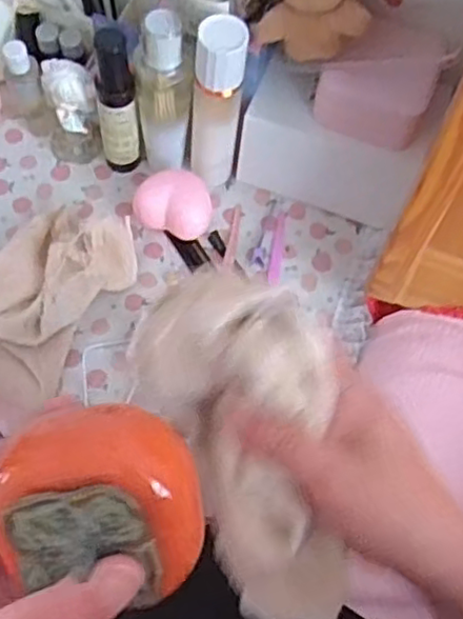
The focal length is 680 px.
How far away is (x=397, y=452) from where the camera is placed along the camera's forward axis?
310mm

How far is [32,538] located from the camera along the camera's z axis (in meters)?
0.215

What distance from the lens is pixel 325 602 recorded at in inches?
12.69

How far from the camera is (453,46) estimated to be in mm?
614

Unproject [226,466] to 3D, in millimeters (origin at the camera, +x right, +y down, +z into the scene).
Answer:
(-2, 72, 307)

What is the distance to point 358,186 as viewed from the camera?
0.708 m

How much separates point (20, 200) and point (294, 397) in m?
0.501

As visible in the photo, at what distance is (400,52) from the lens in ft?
2.010

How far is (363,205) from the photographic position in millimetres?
716

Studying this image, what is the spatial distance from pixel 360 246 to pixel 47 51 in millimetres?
371

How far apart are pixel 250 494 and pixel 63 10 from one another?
0.589m

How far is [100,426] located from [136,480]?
0.078ft

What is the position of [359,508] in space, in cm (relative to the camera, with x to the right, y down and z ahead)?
(5.7, 8.9, 30.0)

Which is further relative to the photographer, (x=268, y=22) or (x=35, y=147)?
(x=35, y=147)

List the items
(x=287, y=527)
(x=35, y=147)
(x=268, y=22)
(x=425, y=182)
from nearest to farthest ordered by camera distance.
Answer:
(x=287, y=527) → (x=425, y=182) → (x=268, y=22) → (x=35, y=147)

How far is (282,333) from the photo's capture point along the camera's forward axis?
0.944 feet

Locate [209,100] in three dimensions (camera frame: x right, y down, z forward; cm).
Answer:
(-2.0, -18.6, 64.2)

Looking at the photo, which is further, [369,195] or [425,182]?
[369,195]

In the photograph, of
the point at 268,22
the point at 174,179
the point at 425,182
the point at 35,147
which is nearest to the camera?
the point at 425,182

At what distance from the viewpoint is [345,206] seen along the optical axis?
72.4cm

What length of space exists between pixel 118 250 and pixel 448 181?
0.296m

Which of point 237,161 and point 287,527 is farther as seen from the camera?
point 237,161

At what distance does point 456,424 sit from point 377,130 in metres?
0.272
